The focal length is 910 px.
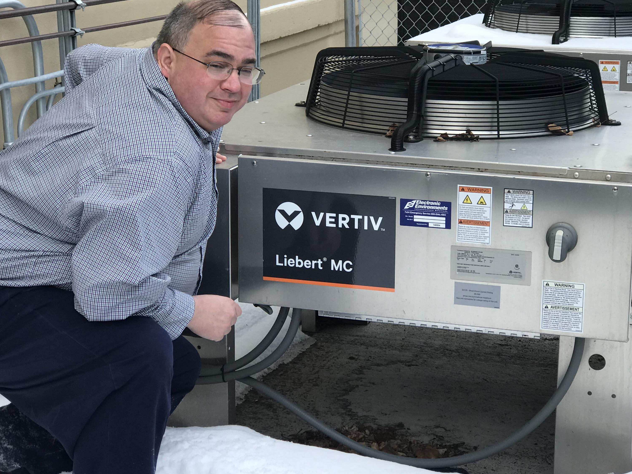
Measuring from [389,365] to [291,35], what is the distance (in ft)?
13.4

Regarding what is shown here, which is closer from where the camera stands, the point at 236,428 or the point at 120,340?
the point at 120,340

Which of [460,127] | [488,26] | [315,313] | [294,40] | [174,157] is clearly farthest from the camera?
[294,40]

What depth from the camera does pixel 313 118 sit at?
2.51m

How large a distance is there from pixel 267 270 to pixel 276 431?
75cm

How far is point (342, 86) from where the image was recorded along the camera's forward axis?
8.07ft

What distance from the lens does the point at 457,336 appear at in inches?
139

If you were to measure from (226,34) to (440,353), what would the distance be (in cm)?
178

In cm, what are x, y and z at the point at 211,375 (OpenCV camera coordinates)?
(-28, 37, 246)

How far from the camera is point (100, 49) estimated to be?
2.39m

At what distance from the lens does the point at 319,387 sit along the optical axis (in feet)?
10.2

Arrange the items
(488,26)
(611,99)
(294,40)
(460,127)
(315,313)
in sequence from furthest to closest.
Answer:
(294,40) → (488,26) → (315,313) → (611,99) → (460,127)

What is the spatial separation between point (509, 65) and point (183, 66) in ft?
3.45

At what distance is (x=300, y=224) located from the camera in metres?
2.18

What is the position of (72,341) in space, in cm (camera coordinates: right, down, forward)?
(-50, 21, 190)

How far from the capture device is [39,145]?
1938 millimetres

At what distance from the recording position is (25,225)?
1.92 metres

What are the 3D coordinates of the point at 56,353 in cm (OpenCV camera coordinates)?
(-54, 24, 190)

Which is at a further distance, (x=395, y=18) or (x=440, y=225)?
(x=395, y=18)

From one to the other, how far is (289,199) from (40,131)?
0.58m

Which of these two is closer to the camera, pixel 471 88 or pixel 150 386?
pixel 150 386

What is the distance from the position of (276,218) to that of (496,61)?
90 centimetres

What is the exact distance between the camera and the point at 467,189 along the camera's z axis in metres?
2.03
